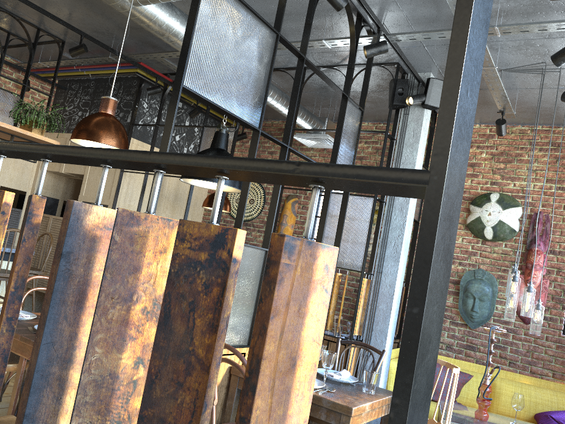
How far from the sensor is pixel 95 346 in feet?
1.50

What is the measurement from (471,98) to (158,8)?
390 centimetres

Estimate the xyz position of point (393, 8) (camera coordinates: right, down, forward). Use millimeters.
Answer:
(799, -1479, 3988)

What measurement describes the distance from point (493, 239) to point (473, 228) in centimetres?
22

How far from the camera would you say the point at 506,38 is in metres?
4.19

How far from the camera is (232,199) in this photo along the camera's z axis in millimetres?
7675

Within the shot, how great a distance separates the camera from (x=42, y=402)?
0.49 metres

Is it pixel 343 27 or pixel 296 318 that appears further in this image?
pixel 343 27

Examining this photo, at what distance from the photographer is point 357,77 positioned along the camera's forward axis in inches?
215

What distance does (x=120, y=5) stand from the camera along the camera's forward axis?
3.65 m

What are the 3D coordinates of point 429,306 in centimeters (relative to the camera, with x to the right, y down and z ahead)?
(9, 6, 34)

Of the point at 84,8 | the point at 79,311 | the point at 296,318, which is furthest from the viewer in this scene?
the point at 84,8

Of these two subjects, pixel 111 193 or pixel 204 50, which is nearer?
pixel 204 50

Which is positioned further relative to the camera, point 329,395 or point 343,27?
point 343,27

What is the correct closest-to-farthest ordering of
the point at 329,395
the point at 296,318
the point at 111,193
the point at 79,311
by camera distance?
the point at 296,318 < the point at 79,311 < the point at 329,395 < the point at 111,193

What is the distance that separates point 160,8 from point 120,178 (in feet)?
9.78

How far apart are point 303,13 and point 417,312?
427 centimetres

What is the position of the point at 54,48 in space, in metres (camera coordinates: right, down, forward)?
(-2.68, -1.93, 6.09)

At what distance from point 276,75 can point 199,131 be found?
7.24 feet

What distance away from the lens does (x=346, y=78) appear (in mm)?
4131

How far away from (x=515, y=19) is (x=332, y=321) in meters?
2.75

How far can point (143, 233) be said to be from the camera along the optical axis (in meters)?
0.47

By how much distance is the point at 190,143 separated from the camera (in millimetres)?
7526
